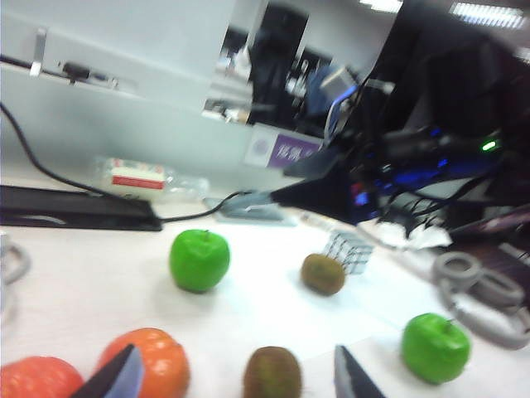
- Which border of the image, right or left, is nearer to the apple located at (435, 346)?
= right
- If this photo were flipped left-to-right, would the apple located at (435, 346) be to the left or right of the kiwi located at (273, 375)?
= left
